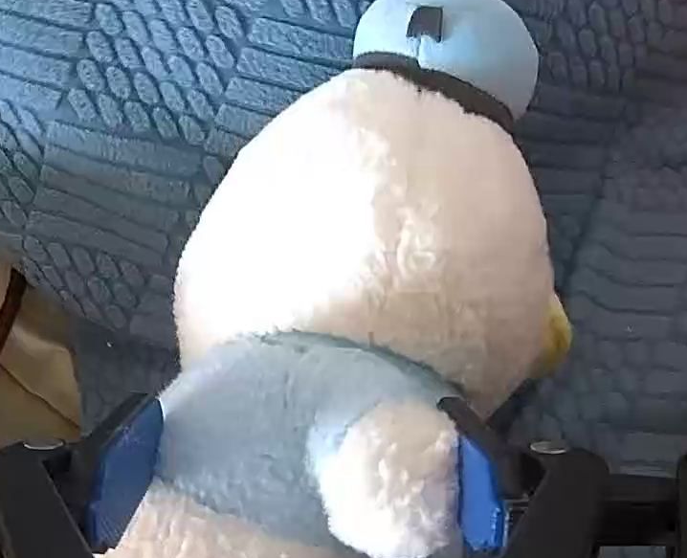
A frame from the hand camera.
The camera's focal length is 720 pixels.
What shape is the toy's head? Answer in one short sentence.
The head is rounded, a bit like an egg.
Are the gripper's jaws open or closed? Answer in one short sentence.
The jaws are open, with part of the soft toy between them.
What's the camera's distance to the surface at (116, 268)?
The camera is 12.9 inches from the surface at (116, 268).
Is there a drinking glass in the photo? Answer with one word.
No
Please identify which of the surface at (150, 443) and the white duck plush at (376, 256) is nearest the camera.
The surface at (150, 443), I think.
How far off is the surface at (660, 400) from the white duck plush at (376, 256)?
Approximately 5.7 inches.
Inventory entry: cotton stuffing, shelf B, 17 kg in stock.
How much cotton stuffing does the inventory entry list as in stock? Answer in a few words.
17 kg
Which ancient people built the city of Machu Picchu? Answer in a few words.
The Inca
